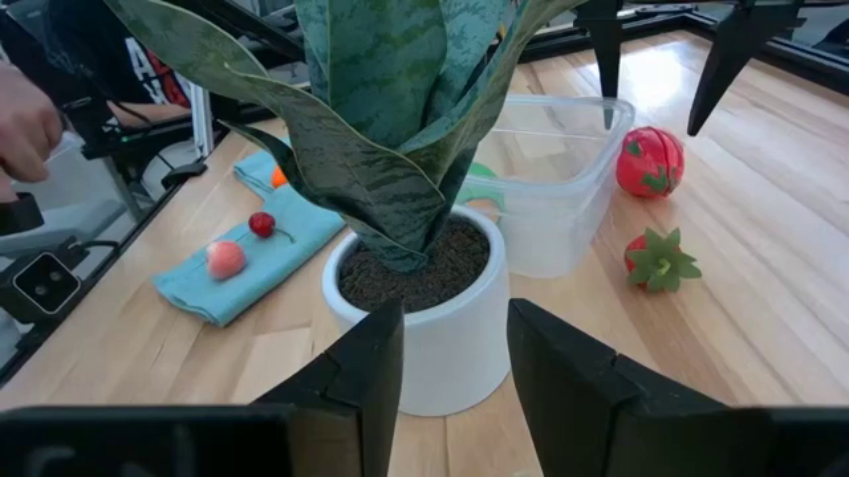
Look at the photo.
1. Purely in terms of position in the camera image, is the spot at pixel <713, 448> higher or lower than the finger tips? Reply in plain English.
In the camera image, the spot at pixel <713, 448> appears lower than the finger tips.
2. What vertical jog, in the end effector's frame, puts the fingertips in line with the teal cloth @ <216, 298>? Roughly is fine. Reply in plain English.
In the gripper's own frame, the vertical correction needed to align with the teal cloth @ <216, 298> is 0.11 metres down.
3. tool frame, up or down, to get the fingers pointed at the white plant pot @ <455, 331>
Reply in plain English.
In the end effector's frame, pointing straight at the white plant pot @ <455, 331> requires the gripper to move down.
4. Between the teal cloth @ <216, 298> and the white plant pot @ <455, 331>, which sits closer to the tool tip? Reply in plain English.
Comparing the teal cloth @ <216, 298> with the white plant pot @ <455, 331>, the fingertips are nearer to the white plant pot.
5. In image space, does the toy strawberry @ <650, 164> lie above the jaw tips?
Yes.
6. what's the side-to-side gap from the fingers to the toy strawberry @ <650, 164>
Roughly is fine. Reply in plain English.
Seen from the wrist camera, the toy strawberry @ <650, 164> is offset from the fingertips by 0.16 metres to the right.
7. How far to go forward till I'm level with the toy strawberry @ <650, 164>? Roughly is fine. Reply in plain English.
The toy strawberry @ <650, 164> lies ahead of the gripper tips, along the gripper axis, by 0.22 metres.
